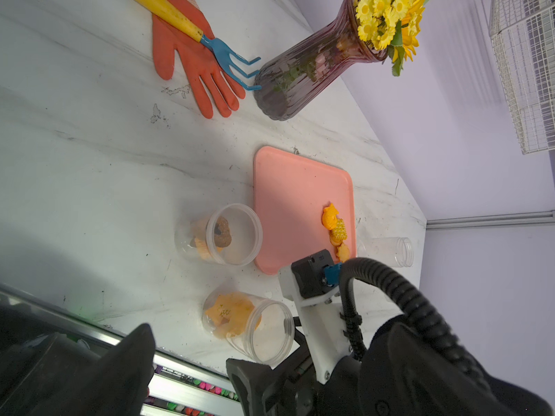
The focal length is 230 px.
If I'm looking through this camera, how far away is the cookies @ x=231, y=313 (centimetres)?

Its depth is about 30.2 centimetres.

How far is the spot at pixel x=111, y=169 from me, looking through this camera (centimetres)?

I'd estimate 28.6 centimetres.

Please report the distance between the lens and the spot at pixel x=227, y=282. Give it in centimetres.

37.2 centimetres from the camera.

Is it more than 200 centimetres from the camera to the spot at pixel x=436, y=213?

no

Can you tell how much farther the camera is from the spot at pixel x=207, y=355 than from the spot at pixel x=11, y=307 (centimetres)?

It's 11.7 centimetres deeper.

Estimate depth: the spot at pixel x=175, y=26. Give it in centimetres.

It's about 34.2 centimetres away.

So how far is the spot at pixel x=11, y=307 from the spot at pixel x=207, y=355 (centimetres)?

The distance is about 22.3 centimetres.

